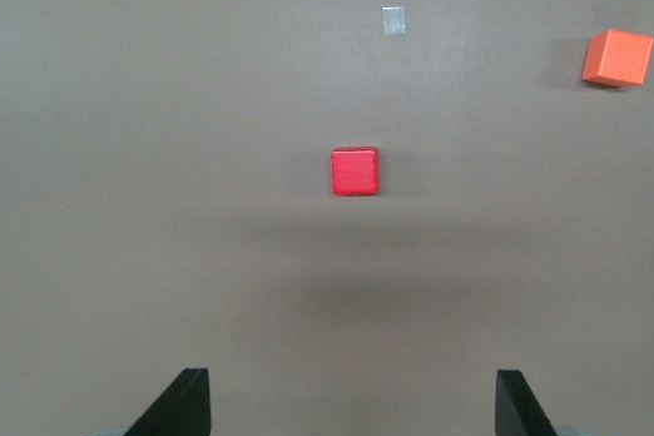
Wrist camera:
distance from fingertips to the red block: 38 cm
